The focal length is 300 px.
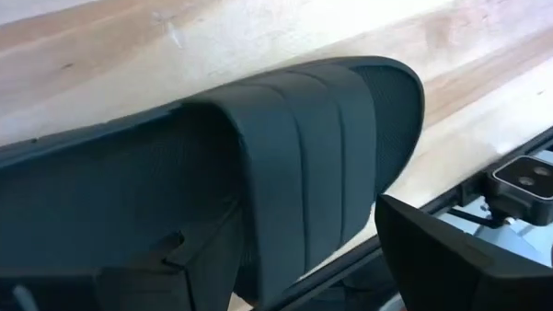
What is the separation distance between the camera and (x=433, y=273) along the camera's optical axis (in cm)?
7.1

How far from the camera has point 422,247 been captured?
0.245 ft

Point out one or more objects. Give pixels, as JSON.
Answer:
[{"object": "ribbed strap", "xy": [300, 161]}]

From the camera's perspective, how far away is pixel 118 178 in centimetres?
11.7

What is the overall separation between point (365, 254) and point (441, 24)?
6.75 inches

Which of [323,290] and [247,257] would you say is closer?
[247,257]

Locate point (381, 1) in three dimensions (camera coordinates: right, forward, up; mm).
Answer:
(61, 171, 90)

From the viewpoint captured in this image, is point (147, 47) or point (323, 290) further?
point (323, 290)

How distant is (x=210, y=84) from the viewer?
0.483 ft

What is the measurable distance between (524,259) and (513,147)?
11.01 inches

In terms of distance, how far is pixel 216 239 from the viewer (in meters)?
0.073

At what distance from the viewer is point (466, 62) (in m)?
0.215

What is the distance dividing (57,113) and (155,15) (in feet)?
0.192

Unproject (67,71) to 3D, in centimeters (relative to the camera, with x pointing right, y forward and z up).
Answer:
(-8.5, 12.3, 3.4)

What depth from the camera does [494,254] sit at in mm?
62

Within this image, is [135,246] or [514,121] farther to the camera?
[514,121]

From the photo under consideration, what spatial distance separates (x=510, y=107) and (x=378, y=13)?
0.174m

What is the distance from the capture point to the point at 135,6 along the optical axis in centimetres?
12.5
